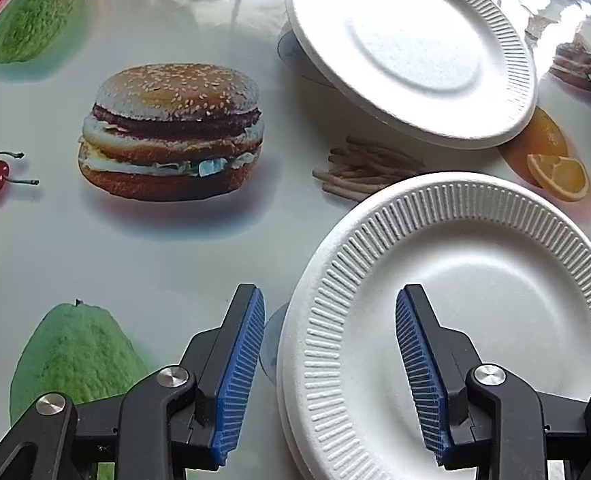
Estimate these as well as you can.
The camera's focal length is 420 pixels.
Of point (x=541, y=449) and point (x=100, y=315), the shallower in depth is point (x=541, y=449).
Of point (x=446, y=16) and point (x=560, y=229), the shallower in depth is point (x=560, y=229).
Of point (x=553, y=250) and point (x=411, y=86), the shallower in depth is point (x=553, y=250).
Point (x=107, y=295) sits seventeen centimetres from the camera.
